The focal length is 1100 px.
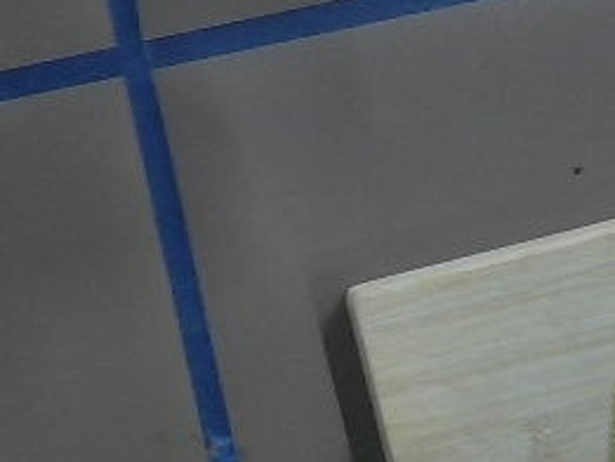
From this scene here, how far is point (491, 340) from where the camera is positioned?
362 millimetres

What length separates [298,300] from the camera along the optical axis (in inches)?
14.51

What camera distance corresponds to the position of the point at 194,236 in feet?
1.20

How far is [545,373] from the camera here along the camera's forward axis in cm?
36.3

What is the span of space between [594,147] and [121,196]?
15.9 cm

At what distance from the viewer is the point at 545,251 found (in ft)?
1.18

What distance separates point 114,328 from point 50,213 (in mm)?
44

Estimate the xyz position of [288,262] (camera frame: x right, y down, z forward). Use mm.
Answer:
(-6, 11, 367)

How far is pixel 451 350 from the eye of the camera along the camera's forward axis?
1.185ft

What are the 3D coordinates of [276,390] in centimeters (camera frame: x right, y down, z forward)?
(-1.0, 5.3, 37.0)

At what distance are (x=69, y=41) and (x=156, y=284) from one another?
0.09m

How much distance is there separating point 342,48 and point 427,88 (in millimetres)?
31

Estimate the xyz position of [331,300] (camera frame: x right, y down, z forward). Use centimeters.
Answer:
(0.8, 2.3, 36.9)

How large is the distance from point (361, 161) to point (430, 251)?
1.48 inches

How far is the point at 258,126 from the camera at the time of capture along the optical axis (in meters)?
0.36

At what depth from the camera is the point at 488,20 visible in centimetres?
36.5

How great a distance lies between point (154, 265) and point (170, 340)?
0.085ft

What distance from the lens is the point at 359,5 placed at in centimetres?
36.3
